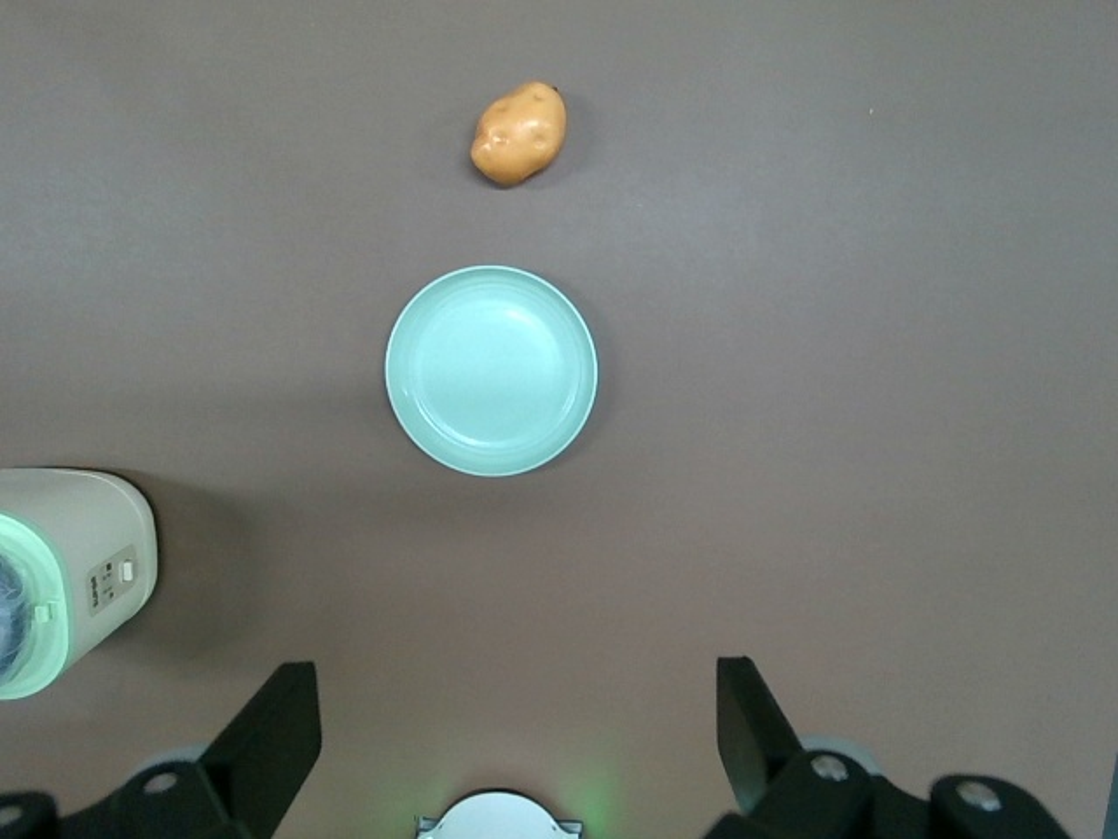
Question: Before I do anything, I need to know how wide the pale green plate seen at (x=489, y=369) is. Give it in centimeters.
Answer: Roughly 20.1 centimeters.

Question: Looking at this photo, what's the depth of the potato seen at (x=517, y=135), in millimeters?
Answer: I'd estimate 566 millimeters.

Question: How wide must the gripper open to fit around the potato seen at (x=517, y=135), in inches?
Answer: Around 3.6 inches across.

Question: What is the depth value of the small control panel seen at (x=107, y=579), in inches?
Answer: It's about 23.2 inches away.

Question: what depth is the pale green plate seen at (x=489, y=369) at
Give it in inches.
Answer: 25.6 inches or so.

